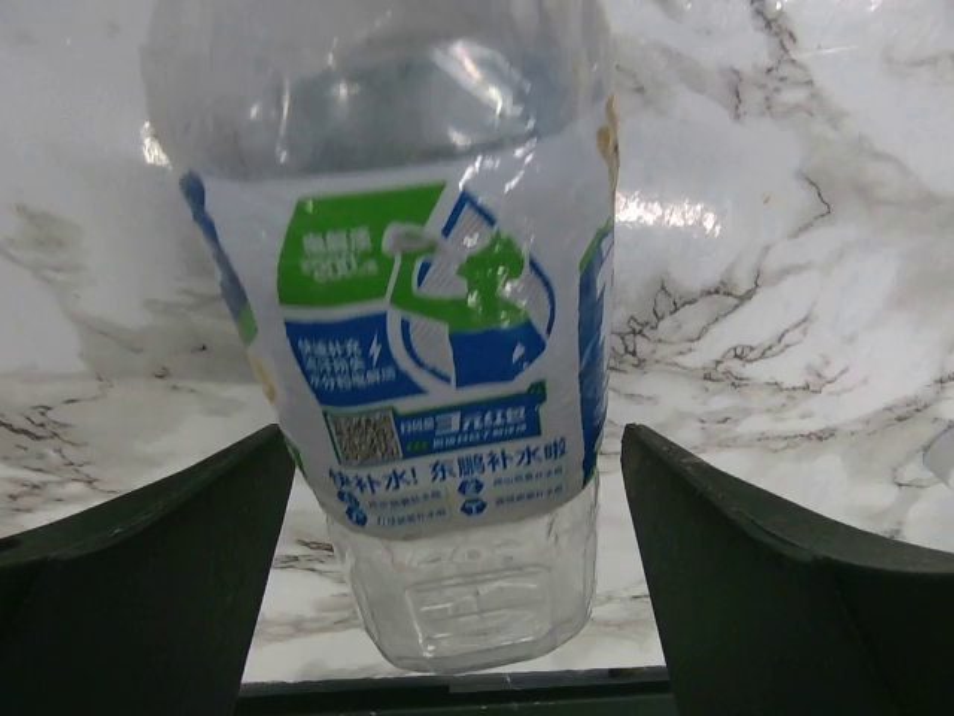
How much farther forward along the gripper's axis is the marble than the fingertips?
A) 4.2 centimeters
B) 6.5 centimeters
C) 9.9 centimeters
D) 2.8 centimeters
A) 4.2 centimeters

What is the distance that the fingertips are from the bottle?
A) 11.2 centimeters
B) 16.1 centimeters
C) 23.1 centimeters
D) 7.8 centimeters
D) 7.8 centimeters

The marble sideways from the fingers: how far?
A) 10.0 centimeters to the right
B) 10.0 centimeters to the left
A) 10.0 centimeters to the right

